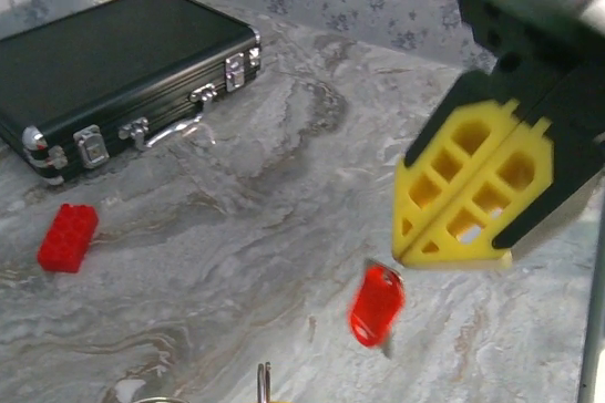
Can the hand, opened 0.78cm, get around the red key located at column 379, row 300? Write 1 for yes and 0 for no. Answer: 0
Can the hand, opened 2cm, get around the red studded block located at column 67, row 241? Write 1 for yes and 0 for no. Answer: 0
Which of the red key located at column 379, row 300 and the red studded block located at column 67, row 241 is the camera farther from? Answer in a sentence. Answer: Of the red key located at column 379, row 300 and the red studded block located at column 67, row 241, the more remote from the camera is the red studded block.
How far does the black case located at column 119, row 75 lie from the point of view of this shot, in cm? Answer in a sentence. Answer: The camera sees the black case located at column 119, row 75 at a depth of 44.6cm.
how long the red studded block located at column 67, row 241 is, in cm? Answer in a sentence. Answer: Lengthwise, the red studded block located at column 67, row 241 comes in at around 6.7cm.
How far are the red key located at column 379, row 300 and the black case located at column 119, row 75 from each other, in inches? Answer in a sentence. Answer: The estimated distance from the black case located at column 119, row 75 to the red key located at column 379, row 300 is 15.3in.
